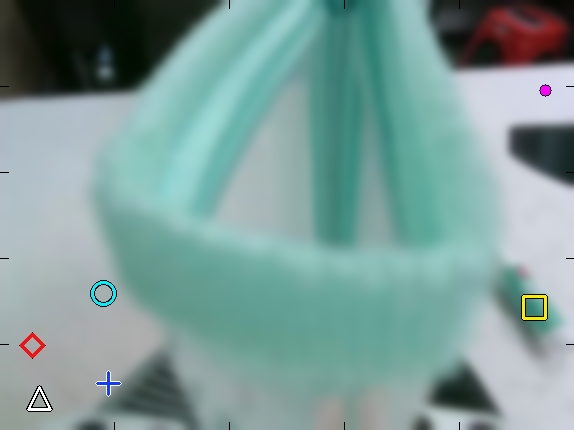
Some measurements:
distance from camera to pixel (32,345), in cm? Roughly 24.2cm from the viewpoint.
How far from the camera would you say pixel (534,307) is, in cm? The depth is 25.5cm.
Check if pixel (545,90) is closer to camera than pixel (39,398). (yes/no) No.
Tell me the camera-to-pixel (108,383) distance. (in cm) It's roughly 22.7cm from the lens.
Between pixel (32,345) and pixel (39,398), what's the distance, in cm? The distance is about 3.5cm.
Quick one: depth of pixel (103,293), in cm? That's 26.8cm.
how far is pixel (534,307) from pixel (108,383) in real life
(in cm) 25.9cm
